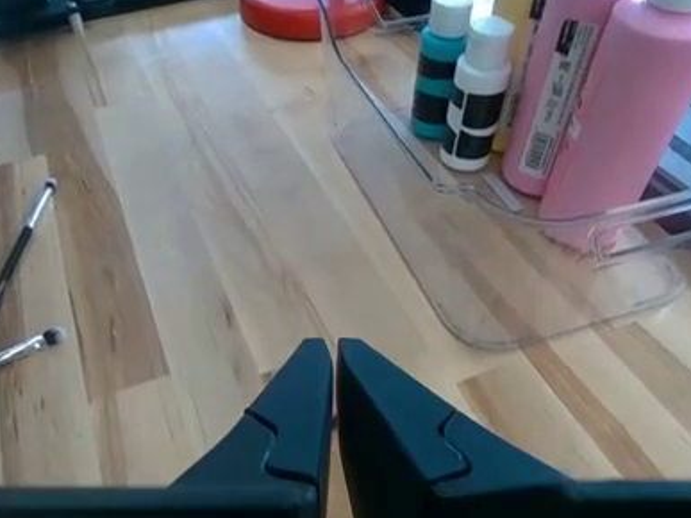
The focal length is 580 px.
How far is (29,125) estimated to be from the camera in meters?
0.449

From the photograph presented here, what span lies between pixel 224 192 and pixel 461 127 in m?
0.170

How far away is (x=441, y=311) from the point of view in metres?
0.337

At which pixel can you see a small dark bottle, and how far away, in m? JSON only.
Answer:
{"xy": [479, 83], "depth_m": 0.376}

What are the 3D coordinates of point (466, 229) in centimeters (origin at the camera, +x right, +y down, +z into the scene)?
(7.8, -1.9, 38.6)

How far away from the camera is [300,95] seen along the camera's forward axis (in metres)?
0.489

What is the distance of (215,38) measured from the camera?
0.558 m

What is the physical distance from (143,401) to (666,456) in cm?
25.6

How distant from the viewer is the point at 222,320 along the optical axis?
0.325 metres

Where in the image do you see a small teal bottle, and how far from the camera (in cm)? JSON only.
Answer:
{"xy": [438, 61], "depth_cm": 40.3}

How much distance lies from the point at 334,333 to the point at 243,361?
0.175 feet

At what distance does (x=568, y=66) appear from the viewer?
1.119 feet

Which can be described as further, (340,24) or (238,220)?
(340,24)

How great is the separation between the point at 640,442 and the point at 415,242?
6.41 inches

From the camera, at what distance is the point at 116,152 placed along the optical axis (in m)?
0.427

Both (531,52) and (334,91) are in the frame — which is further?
(334,91)

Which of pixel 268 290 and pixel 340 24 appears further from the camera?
pixel 340 24

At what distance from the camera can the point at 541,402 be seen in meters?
0.301

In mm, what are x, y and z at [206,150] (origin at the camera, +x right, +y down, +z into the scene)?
(-108, -83, 433)

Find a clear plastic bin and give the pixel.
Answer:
(631,259)
